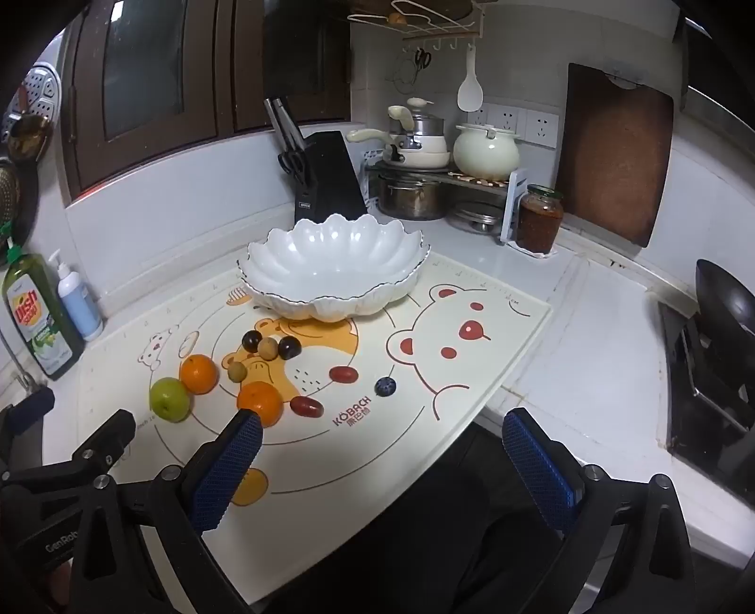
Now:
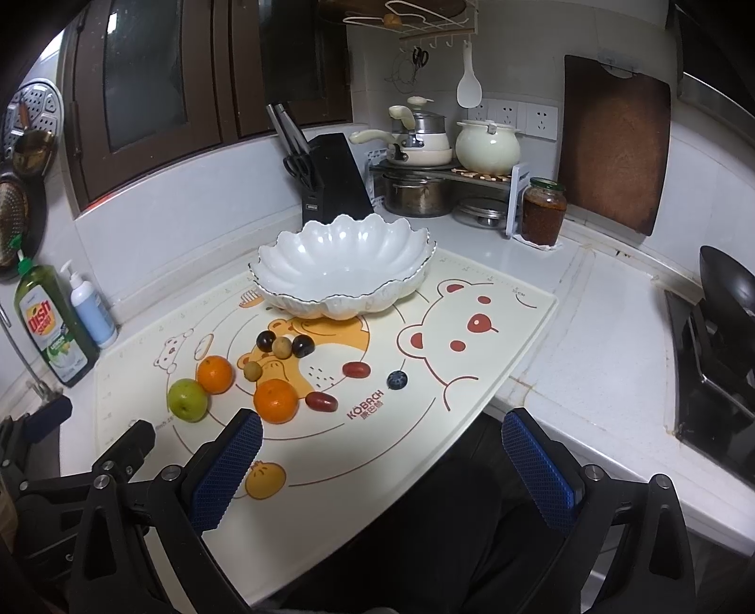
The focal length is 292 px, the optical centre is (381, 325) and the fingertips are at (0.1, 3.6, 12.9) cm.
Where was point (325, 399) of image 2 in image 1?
[310, 404]
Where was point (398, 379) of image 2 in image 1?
[386, 386]
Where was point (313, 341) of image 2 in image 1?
[299, 343]
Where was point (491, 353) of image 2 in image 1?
[483, 362]
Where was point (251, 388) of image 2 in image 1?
[235, 389]
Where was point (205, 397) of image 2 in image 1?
[187, 397]
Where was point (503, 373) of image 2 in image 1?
[495, 382]
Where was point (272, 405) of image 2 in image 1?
[256, 408]
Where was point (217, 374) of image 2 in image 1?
[201, 374]
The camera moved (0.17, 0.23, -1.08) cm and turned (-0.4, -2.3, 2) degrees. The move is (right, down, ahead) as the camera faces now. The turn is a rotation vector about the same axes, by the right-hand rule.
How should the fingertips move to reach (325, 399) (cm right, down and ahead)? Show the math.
In image 1: (310, 404)
Lens distortion: small
With the camera's turn undone = (310, 404) rotated by (0.4, 2.3, -2) degrees = (325, 403)
Parallax in y = 403 - 399 = 4 px, too small to triangulate
Depth by eye ≈ 28.0 cm
Right of the camera ≈ -5.6 cm
Down from the camera ≈ 7.4 cm
Offset = (right, down, depth) - fingertips = (-5.6, 7.4, 28.0) - (0.1, 3.6, 12.9) = (-5.7, 3.8, 15.1) cm
Between the fingers? no
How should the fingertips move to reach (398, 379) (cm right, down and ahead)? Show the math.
In image 1: (386, 386)
Lens distortion: small
With the camera's turn undone = (386, 386) rotated by (0.4, 2.3, -2) degrees = (400, 384)
Parallax in y = 384 - 379 = 5 px, too small to triangulate
Depth by eye ≈ 29.8 cm
Right of the camera ≈ 1.7 cm
Down from the camera ≈ 5.7 cm
Offset = (right, down, depth) - fingertips = (1.7, 5.7, 29.8) - (0.1, 3.6, 12.9) = (1.6, 2.1, 16.9) cm
Between the fingers? no
